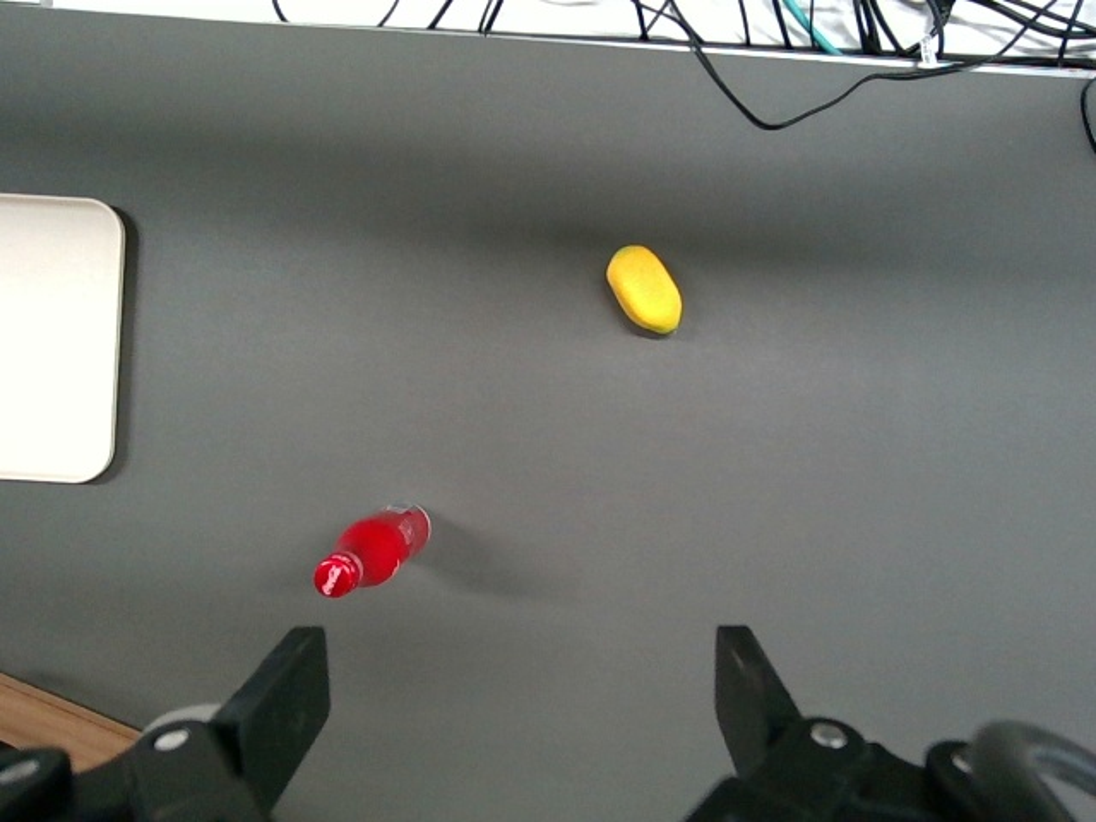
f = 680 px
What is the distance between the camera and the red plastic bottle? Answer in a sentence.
The depth of the red plastic bottle is 52.3 cm.
